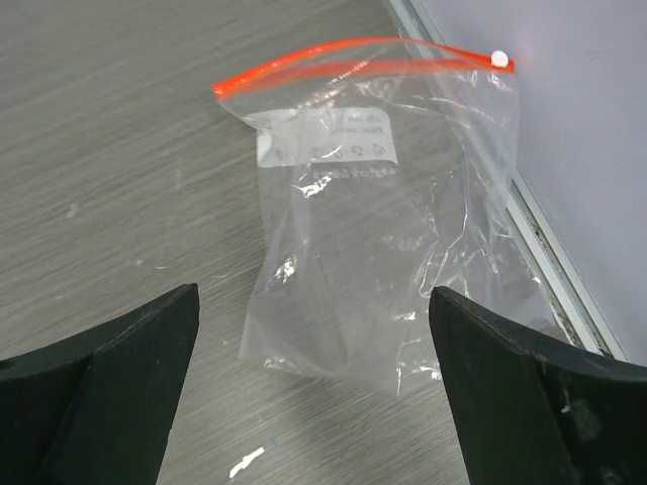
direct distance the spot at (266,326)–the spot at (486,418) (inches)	9.3
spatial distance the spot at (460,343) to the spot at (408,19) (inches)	14.0
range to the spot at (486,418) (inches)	3.9
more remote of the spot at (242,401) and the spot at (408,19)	spot at (408,19)
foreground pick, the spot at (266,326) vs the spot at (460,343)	spot at (460,343)
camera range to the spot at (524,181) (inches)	14.0
